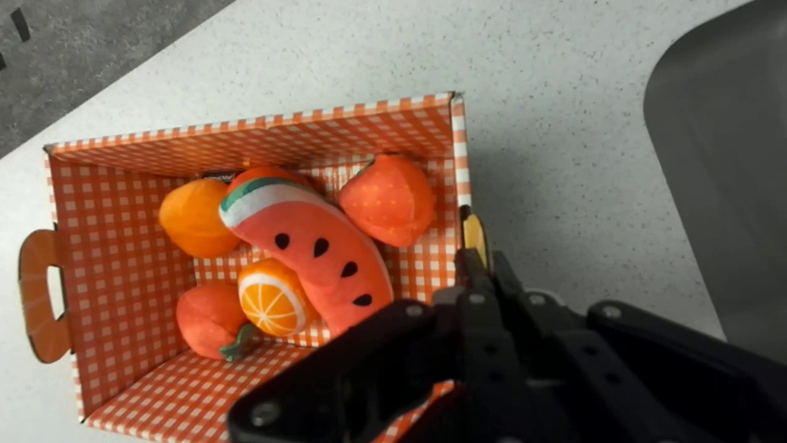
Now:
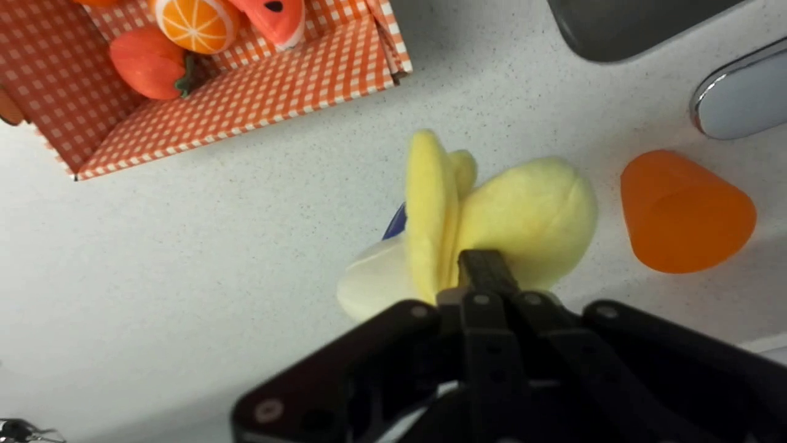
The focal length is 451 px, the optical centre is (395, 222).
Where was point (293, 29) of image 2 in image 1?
hidden
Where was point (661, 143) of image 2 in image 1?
out of view
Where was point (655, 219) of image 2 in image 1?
out of view
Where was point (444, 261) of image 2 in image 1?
out of view
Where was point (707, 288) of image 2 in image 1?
out of view
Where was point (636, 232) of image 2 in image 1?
out of view
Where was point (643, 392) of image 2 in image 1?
on the gripper
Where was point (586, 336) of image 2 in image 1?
on the gripper
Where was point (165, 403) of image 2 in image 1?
out of view
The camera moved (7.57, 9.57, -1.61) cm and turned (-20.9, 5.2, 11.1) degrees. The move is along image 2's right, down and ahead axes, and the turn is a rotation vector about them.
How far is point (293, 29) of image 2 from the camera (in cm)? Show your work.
Same point in image 1: hidden, so can't triangulate
Estimated depth ≈ 30.8 cm
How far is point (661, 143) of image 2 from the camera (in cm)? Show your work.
Same point in image 1: out of view, so can't triangulate
Estimated depth ≈ 36.1 cm
